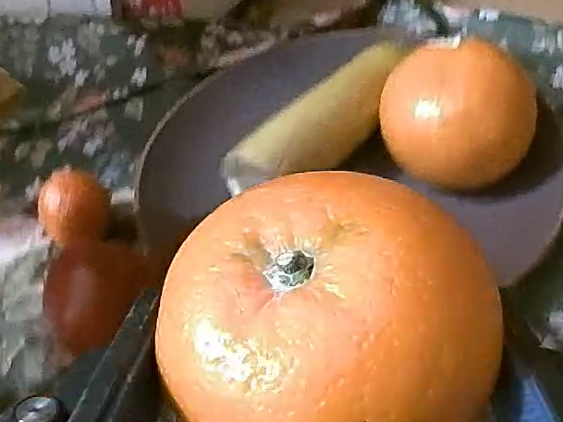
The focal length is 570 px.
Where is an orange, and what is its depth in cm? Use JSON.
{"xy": [456, 114], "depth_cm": 21.3}
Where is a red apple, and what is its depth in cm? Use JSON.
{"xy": [85, 286], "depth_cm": 17.9}
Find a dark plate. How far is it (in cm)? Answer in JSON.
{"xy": [523, 213], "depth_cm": 22.1}
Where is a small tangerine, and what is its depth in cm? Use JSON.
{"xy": [73, 198], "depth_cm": 23.6}
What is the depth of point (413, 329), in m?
0.080
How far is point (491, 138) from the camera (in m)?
0.210
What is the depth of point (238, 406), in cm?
7.9
